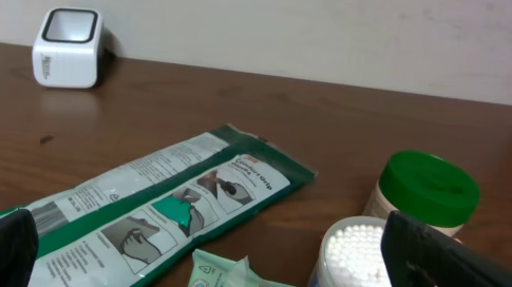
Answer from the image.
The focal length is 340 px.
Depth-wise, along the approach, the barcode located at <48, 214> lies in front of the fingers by 6.0 inches.
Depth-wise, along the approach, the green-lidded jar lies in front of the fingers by 5.5 inches.
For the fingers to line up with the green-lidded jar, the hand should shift 6.5 inches to the right.
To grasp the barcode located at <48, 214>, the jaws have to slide left.
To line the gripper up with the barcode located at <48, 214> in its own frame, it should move 5.2 inches to the left and 4.8 inches down.
